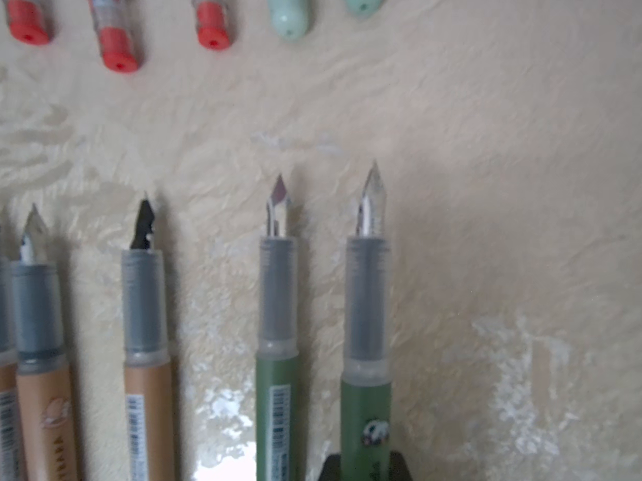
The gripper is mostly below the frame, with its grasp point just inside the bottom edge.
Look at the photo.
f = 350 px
In the left-right direction, how far is the long dark green pen barrel at (277, 358) from the fingers? [m] 0.022 m to the left
Give the sideways, vertical and forward/back distances from the fingertips to the bare steel nib at (36, 234). [m] 0.094 m to the left / 0.053 m up / 0.037 m forward
Compute the distance along the gripper's forward axis from the finger tips to the long dark green pen barrel at (277, 358). [m] ~0.014 m
